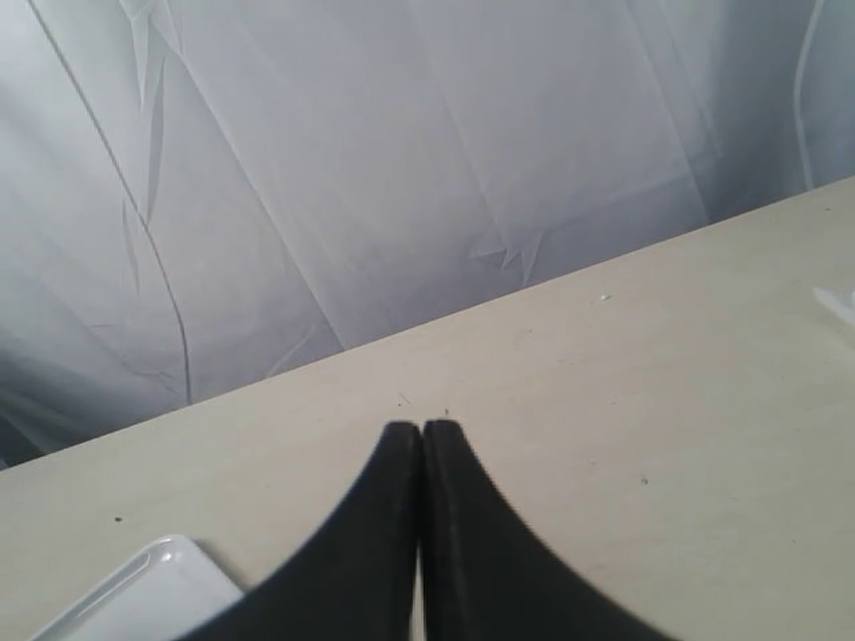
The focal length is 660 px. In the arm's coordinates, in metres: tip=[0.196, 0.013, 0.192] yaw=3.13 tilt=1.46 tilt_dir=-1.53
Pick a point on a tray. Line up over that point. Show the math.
Tray: pixel (147, 588)
Going straight down, the gripper lands: below the image
Offset right in the image ≈ -0.303 m
Offset up in the image ≈ 0.233 m
Image right, in the arm's axes = (cos(yaw), sin(yaw)) = (cos(3.13), sin(3.13)) = (-1.000, 0.012)
Image up, in the arm's axes = (-sin(yaw), cos(yaw)) = (-0.012, -1.000)
Move = offset right · image right + offset up · image up = -0.303 · (-1.000, 0.012) + 0.233 · (-0.012, -1.000) = (0.300, -0.237) m
Target = tip + move = (0.196, 0.013) + (0.300, -0.237) = (0.496, -0.224) m
Distance to move = √(0.300² + (-0.237)²) = 0.382 m
Lined up to begin with (within 0.02 m)? 0.382 ≥ 0.02, so no
